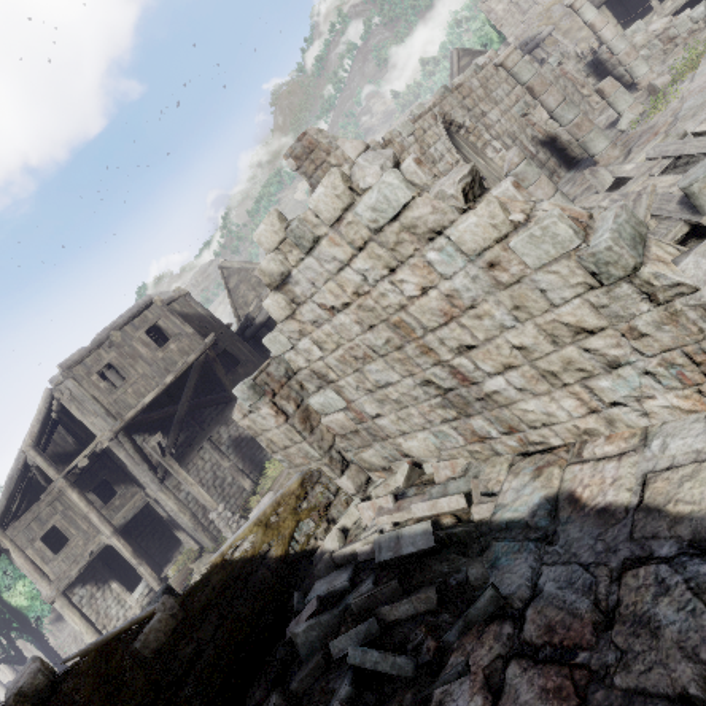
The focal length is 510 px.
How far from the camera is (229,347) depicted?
77.6 ft

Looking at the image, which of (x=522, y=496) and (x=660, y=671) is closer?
(x=660, y=671)

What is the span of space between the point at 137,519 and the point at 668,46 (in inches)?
1152

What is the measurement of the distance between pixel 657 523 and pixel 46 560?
22.2 meters

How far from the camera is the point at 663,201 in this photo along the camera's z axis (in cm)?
775

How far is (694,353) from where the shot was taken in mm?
4583

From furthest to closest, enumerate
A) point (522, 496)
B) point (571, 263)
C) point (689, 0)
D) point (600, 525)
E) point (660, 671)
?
point (689, 0), point (522, 496), point (600, 525), point (571, 263), point (660, 671)

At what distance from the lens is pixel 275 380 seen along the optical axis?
8.78 meters

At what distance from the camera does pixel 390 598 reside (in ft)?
19.3

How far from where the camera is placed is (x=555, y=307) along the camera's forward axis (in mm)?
4963

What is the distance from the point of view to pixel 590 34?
46455mm

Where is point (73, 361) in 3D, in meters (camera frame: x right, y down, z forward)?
(-10.25, 0.26, 18.07)

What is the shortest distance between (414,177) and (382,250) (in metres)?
0.84

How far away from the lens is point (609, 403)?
5.41 m

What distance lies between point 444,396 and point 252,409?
12.1 ft

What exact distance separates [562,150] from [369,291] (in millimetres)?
14474

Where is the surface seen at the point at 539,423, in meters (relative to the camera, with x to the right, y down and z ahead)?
(2.11, 0.77, 6.12)

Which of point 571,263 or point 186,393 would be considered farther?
point 186,393

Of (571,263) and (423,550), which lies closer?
(571,263)

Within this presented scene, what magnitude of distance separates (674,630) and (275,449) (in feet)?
22.0

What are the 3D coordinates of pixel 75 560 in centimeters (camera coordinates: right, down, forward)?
(-1107, 812, 2045)

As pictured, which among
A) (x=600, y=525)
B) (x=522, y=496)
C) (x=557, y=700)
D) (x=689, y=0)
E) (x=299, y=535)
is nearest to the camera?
(x=557, y=700)

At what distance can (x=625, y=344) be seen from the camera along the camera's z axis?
4854 millimetres
